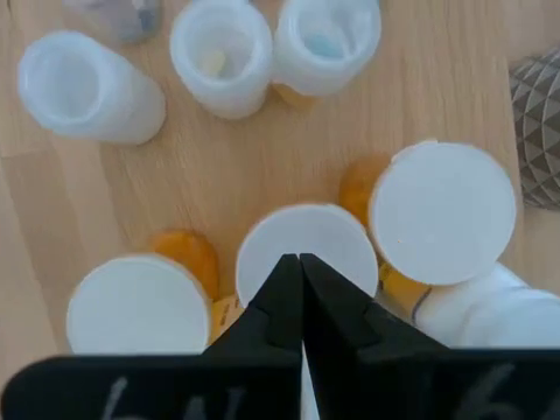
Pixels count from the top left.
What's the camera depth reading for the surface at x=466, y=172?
119 millimeters
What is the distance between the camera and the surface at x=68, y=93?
116 millimeters
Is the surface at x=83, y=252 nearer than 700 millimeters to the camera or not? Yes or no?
yes
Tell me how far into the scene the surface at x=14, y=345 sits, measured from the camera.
332 millimeters
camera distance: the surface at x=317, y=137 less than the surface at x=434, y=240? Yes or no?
no
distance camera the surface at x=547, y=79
246 millimeters
